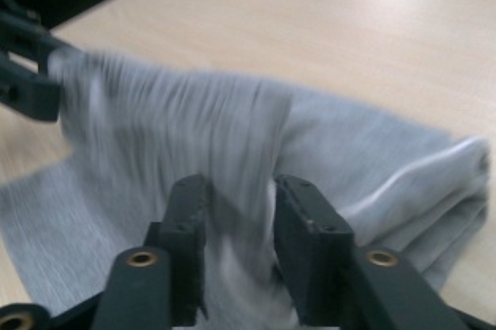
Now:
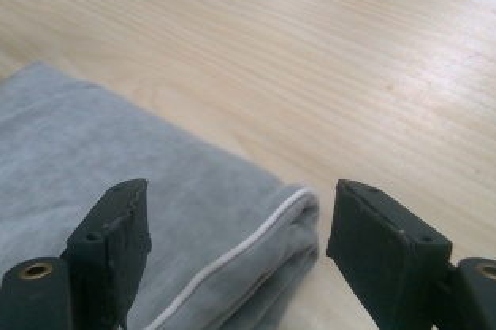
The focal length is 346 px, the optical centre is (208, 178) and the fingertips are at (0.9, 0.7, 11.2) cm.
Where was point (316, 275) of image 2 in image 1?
[482, 237]
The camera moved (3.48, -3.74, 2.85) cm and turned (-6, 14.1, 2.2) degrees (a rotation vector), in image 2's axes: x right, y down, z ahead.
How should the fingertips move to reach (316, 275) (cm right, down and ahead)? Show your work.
In image 1: (482, 237)
Lens distortion: small
Corrected for the turn = (482, 237) rotated by (6, -14.1, -2.2) degrees = (363, 187)
Parallax in y = 187 − 275 = -88 px
Pixels from centre = 187 − 178 = 9 px
Depth = (focal length × move down − pixels from centre × move ahead) / parallax = (346 × (-3.74) − 9 × 2.85) / (-88) = (-1294.04 − 25.65) / (-88) = -1319.69 / (-88) = 15.0 cm
Right of the camera = (x − centre x) × depth / focal length = (316 − 208) × 15.0 / 346 = 4.7 cm
Down from the camera = (y − centre y) × depth / focal length = (275 − 178) × 15.0 / 346 = 4.2 cm
Offset = (right, down, depth) − fingertips = (4.7, 4.2, 15.0) − (0.9, 0.7, 11.2) = (3.8, 3.5, 3.8) cm
Between the fingers? no
